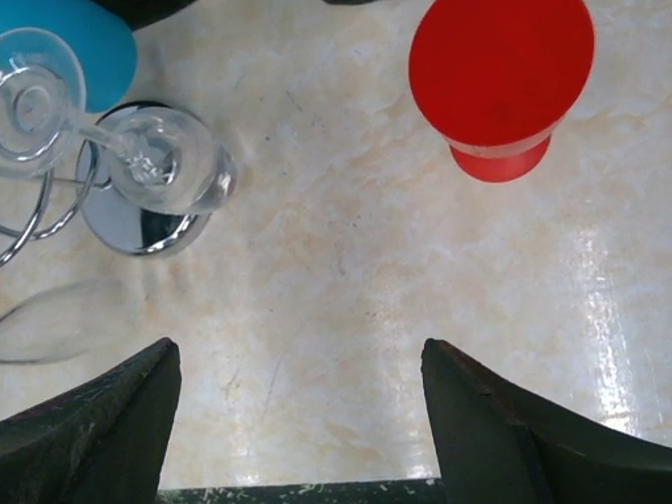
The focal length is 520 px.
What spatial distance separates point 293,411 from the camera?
45.1 cm

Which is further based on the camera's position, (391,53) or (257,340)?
(257,340)

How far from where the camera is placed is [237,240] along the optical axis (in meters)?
0.465

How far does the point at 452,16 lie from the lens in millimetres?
248

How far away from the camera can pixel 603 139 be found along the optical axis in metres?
0.385

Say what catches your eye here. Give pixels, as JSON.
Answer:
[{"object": "red plastic glass", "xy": [501, 65]}]

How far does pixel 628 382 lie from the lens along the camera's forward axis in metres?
0.380

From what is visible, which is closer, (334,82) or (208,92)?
(334,82)

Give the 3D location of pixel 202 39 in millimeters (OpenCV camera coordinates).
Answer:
(-122, -193, 474)

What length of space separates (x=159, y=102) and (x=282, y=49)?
125 mm

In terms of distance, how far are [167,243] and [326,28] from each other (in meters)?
0.232

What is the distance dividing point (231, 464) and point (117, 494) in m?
0.406

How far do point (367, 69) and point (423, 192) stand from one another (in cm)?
11.2

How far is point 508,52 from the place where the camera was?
24.1cm

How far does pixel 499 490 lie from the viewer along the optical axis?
0.295 ft

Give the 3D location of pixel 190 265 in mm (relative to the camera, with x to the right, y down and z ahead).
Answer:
(-136, 13, 478)

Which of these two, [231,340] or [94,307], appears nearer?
[231,340]

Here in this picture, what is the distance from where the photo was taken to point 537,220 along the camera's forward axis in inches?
15.65
